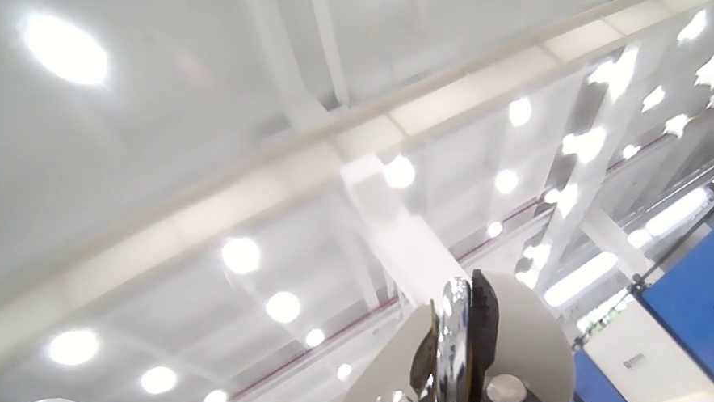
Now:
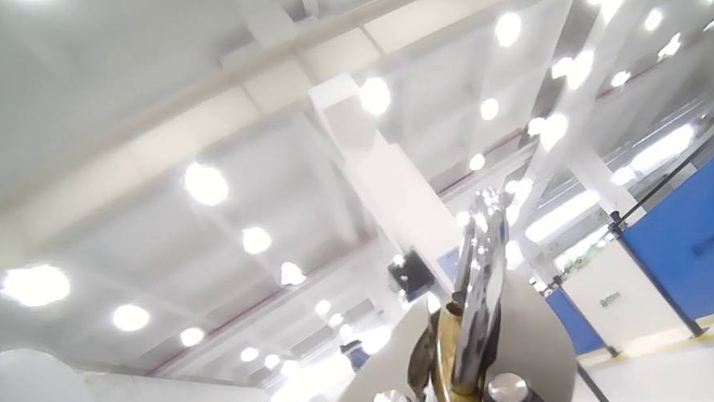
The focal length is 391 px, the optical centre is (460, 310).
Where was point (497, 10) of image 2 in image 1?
[511, 95]
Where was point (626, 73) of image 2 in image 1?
[635, 145]
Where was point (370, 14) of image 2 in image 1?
[395, 102]
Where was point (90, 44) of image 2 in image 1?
[143, 128]
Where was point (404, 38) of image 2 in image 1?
[426, 121]
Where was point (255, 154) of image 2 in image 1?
[287, 225]
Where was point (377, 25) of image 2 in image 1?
[402, 112]
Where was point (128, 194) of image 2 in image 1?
[168, 262]
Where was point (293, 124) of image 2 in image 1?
[323, 200]
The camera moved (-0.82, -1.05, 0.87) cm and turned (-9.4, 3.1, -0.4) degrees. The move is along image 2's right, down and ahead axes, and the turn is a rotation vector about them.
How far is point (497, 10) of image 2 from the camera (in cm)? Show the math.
Match in image 1: (511, 95)
Lens distortion: too large to triangulate
Depth ~ 312.2 cm
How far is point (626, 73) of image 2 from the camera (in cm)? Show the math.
Match in image 1: (635, 145)
Lens distortion: too large to triangulate
Depth ~ 537.2 cm
